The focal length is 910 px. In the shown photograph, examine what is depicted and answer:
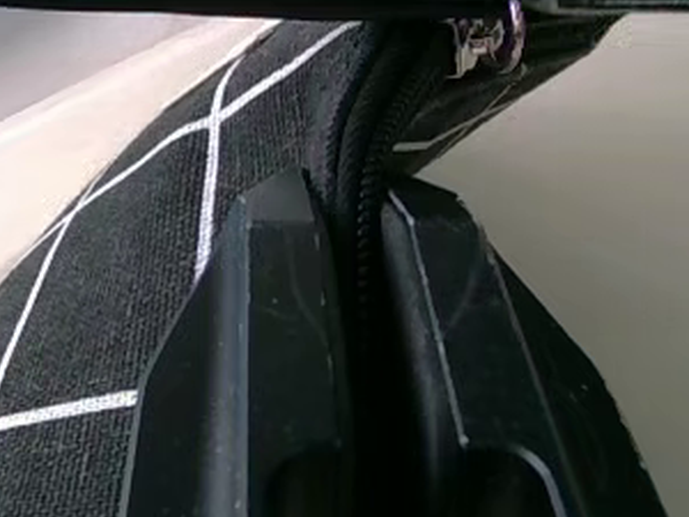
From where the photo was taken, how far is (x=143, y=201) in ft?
0.398

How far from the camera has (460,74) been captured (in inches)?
4.39

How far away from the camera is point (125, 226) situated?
0.121 metres

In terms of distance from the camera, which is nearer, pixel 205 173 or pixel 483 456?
pixel 483 456

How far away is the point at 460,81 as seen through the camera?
0.377 feet

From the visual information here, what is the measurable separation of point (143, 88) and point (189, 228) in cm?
18.6

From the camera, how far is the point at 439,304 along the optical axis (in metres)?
0.071

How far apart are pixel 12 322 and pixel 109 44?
0.672ft

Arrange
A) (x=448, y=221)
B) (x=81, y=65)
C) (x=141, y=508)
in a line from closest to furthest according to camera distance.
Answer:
1. (x=141, y=508)
2. (x=448, y=221)
3. (x=81, y=65)

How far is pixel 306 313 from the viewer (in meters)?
0.067

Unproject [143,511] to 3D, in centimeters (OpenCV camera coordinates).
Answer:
(-1.3, 1.6, 6.0)

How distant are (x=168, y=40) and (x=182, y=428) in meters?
0.271

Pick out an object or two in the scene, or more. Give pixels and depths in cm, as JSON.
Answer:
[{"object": "grid pouch", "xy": [81, 322], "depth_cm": 11.5}]

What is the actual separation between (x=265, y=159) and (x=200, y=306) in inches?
1.56

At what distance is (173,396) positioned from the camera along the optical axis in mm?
65

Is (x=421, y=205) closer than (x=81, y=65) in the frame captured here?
Yes

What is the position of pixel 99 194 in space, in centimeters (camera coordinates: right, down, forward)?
(-3.6, -1.0, 13.1)

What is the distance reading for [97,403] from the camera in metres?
0.105
